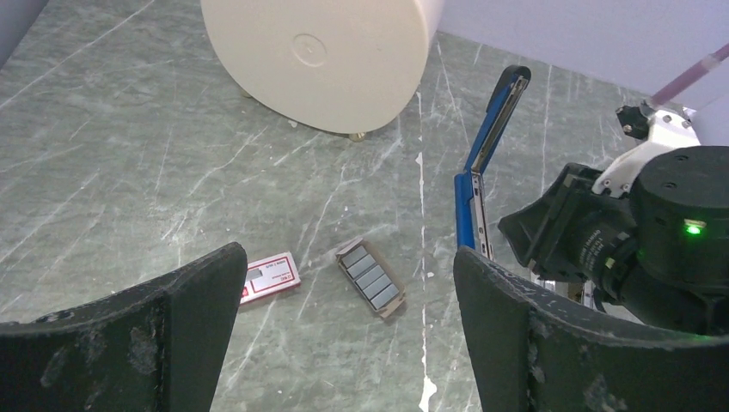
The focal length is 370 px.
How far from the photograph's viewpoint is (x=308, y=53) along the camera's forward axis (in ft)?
1.221

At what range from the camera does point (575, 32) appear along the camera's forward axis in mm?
646

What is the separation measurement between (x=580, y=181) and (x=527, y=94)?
425 millimetres

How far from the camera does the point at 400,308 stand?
0.419 meters

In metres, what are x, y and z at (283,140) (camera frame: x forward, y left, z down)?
(0.470, 0.102, -0.086)

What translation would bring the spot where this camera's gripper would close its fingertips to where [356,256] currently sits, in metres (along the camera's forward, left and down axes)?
(0.279, 0.002, 0.038)

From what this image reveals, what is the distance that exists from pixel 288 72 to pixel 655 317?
0.381 metres

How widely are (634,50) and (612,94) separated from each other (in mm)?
84

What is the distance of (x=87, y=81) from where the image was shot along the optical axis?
16.92 inches

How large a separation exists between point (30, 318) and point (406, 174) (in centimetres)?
41.7

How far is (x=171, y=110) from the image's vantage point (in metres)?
0.444

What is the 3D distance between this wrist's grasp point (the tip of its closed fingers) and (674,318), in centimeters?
20.9

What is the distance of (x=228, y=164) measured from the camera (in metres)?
0.435

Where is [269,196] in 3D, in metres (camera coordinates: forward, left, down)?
(0.433, 0.110, -0.014)

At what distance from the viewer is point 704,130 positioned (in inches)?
30.48

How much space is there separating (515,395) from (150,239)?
385 millimetres

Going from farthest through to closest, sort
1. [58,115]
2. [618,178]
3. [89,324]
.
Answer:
[58,115], [618,178], [89,324]

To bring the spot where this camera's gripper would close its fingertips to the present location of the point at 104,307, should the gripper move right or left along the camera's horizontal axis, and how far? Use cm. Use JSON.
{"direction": "left", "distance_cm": 5.1}

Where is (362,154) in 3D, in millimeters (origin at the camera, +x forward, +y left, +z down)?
(494, 2, -71)

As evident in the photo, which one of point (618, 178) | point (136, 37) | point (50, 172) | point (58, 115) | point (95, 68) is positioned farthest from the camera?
point (136, 37)

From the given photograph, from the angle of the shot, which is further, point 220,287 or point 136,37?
point 136,37

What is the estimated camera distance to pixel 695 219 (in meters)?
0.179

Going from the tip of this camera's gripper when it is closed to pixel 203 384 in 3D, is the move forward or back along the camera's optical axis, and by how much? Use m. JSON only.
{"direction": "back", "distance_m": 0.039}

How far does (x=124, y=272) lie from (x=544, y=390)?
0.391 meters

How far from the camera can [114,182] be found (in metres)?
0.390

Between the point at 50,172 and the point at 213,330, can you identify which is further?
the point at 50,172
